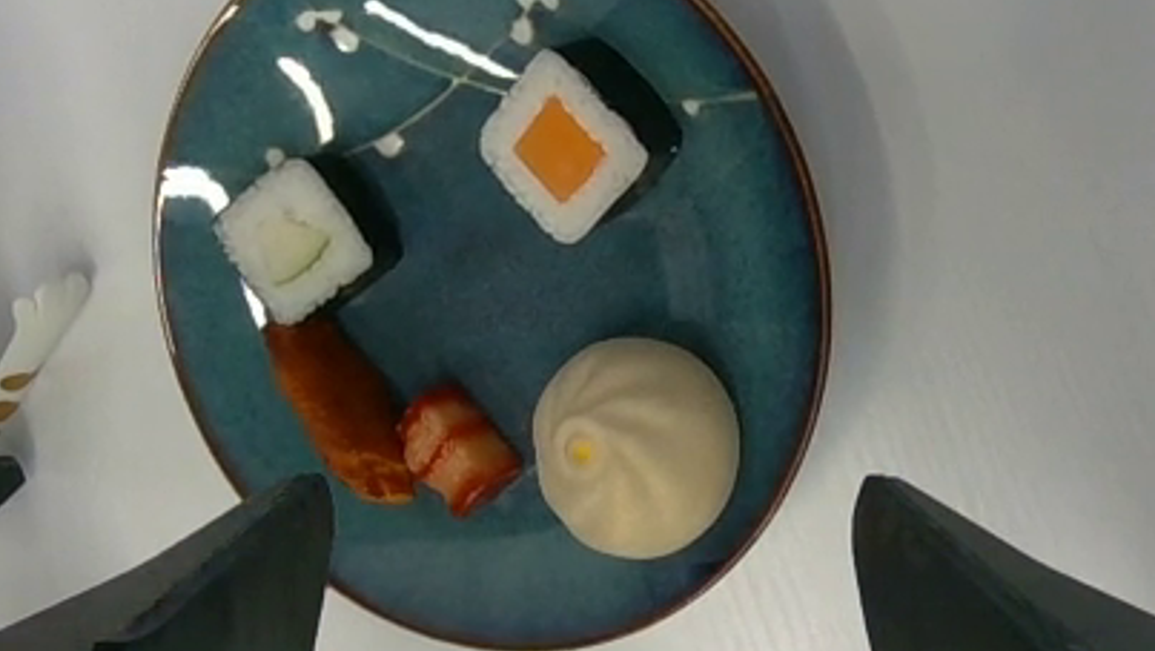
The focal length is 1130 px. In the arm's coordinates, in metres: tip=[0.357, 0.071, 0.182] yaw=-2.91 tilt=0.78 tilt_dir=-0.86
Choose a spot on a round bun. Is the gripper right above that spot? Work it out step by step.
Round bun: pixel (637, 445)
Spot straight below the gripper: (830, 333)
Gap right in the image ≈ -0.044 m
Gap up in the image ≈ -0.029 m
Image right, in the arm's axes = (cos(yaw), sin(yaw)) = (cos(-2.91), sin(-2.91)) = (-0.973, -0.230)
Image up, in the arm's axes = (-sin(yaw), cos(yaw)) = (0.230, -0.973)
Move = gap right × image right + gap up × image up = -0.044 × (-0.973, -0.230) + (-0.029) × (0.230, -0.973) = (0.036, 0.038) m
Goal = tip + move = (0.357, 0.071) + (0.036, 0.038) = (0.393, 0.109) m
Length of the move = √(0.036² + 0.038²) = 0.052 m
Lined up (within 0.02 m)? 0.052 ≥ 0.02, so no
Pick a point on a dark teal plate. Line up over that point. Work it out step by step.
Dark teal plate: pixel (376, 41)
Spot straight below the gripper: (830, 333)
Gap right in the image ≈ -0.136 m
Gap up in the image ≈ 0.074 m
Image right, in the arm's axes = (cos(yaw), sin(yaw)) = (cos(-2.91), sin(-2.91)) = (-0.973, -0.230)
Image up, in the arm's axes = (-sin(yaw), cos(yaw)) = (0.230, -0.973)
Move = gap right × image right + gap up × image up = -0.136 × (-0.973, -0.230) + 0.074 × (0.230, -0.973) = (0.149, -0.041) m
Goal = tip + move = (0.357, 0.071) + (0.149, -0.041) = (0.506, 0.030) m
Length of the move = √(0.149² + (-0.041)²) = 0.155 m
Lined up already (within 0.02 m)? 0.155 ≥ 0.02, so no
